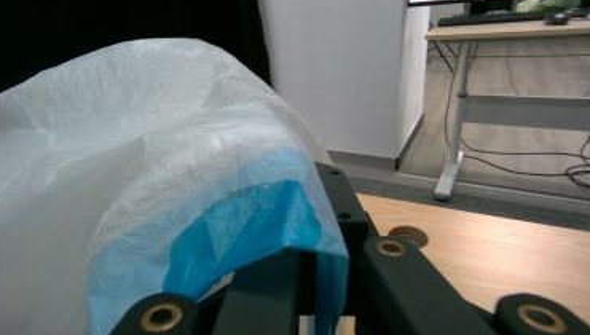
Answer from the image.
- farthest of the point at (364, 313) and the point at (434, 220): point at (434, 220)
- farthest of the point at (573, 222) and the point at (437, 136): point at (437, 136)
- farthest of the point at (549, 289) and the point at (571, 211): point at (571, 211)
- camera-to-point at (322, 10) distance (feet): 5.6
